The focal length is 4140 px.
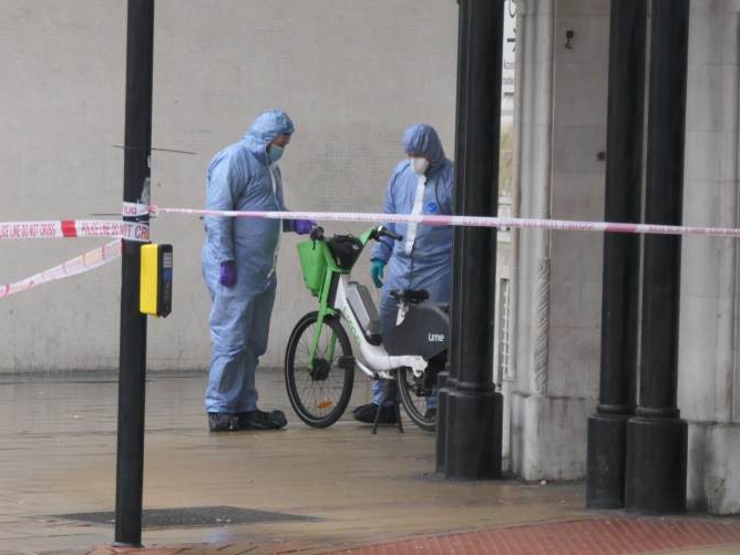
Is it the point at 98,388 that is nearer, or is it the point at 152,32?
the point at 152,32

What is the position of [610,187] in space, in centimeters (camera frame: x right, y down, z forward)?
(116, -43, 1984)

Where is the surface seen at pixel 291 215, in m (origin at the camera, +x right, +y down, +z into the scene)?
(-0.43, -0.34, 22.62)

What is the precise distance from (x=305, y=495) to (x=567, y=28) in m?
2.94

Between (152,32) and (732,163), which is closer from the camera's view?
(152,32)

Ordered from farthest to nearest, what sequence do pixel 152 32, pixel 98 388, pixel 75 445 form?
pixel 98 388 → pixel 75 445 → pixel 152 32

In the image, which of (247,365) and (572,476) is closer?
(572,476)

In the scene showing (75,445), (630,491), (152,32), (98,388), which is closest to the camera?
(152,32)

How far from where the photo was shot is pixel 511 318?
22.6 metres

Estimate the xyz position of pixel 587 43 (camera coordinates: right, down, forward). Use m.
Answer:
(1.15, -1.23, 21.82)

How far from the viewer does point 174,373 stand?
1354 inches

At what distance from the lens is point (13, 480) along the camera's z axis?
21.6 meters

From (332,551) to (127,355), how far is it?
1.26 m

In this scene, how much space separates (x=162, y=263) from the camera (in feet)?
52.7

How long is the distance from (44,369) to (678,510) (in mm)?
14836

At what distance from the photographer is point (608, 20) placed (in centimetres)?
2180

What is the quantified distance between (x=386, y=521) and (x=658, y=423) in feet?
4.68

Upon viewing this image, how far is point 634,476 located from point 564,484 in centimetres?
247

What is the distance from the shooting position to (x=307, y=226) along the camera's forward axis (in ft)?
90.0

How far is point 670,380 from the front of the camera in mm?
19395

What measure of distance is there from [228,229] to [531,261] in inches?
206

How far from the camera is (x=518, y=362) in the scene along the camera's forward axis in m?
22.4

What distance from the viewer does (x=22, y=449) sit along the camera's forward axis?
24.8 metres
